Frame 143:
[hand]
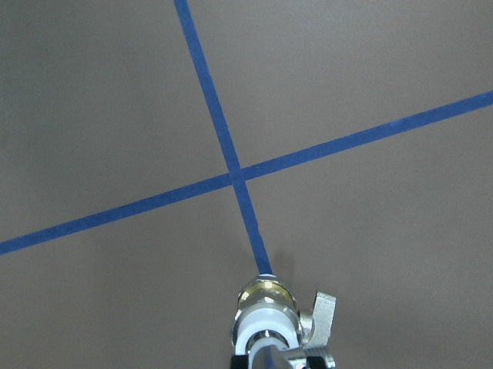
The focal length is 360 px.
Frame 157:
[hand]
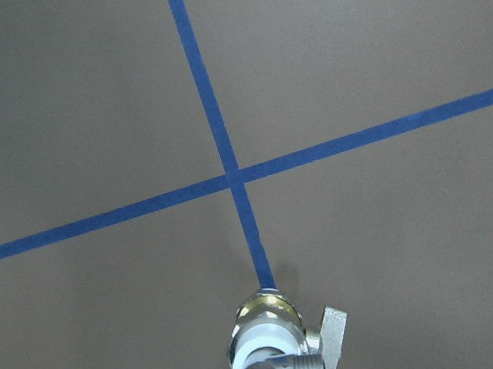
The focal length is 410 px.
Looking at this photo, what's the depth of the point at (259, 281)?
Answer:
Roughly 28.8 cm from the viewpoint.
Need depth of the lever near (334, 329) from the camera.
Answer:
About 22.3 cm from the camera.
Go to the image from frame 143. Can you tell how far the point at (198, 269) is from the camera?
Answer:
Around 28.7 cm.
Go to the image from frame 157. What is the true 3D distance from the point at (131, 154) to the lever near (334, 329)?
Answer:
That's roughly 18.2 cm.
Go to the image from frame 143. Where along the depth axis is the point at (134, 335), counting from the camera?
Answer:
About 29.0 cm from the camera.
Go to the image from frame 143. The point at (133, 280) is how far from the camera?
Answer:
The depth is 29.1 cm.
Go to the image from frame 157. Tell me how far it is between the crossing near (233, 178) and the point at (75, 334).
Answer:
Roughly 16.3 cm in a straight line.
